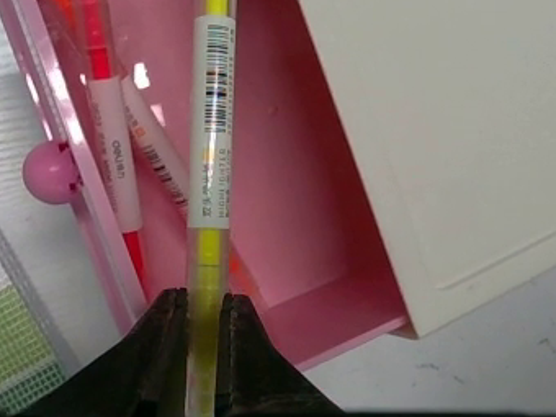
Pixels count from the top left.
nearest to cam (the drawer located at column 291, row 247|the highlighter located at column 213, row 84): highlighter
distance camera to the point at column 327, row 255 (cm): 25
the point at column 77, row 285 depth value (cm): 30
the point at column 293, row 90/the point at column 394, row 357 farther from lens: point at column 394, row 357
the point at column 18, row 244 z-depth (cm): 29
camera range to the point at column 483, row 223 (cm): 19
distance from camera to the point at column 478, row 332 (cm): 39
